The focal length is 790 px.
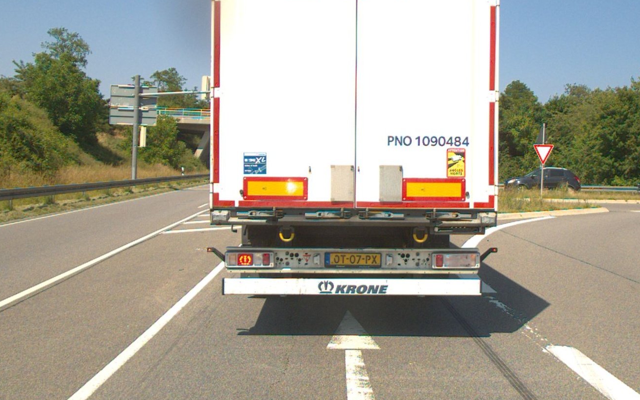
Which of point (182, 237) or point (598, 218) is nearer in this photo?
point (182, 237)

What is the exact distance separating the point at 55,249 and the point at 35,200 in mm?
16556

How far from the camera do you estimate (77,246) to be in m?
15.1

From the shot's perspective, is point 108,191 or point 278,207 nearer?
point 278,207

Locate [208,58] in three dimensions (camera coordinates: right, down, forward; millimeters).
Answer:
(-971, -1174, 6866)

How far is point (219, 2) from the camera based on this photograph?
272 inches

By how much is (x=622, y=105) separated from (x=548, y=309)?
49.3 meters

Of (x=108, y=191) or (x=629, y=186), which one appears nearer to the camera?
(x=108, y=191)

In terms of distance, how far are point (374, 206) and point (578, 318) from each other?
2.83m

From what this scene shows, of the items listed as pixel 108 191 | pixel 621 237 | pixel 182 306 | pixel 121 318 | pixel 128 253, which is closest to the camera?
pixel 121 318

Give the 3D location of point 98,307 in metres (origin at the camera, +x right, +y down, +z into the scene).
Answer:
(-2.41, 1.11, 8.78)

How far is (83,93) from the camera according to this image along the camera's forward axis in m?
71.0

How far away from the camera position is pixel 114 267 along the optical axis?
479 inches

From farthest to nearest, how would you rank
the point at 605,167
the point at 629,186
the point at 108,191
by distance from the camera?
1. the point at 605,167
2. the point at 629,186
3. the point at 108,191

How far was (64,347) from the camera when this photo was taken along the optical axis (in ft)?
22.3

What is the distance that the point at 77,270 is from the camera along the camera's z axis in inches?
466

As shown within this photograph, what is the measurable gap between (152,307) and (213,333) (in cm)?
184

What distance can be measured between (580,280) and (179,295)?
5.60 m

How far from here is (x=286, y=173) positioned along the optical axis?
7292 mm

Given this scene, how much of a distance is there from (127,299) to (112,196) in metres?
27.2

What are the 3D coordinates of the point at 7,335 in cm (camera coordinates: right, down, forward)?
(-283, 117, 736)

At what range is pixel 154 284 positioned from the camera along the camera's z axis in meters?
10.4

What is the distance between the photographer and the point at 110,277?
11127 mm
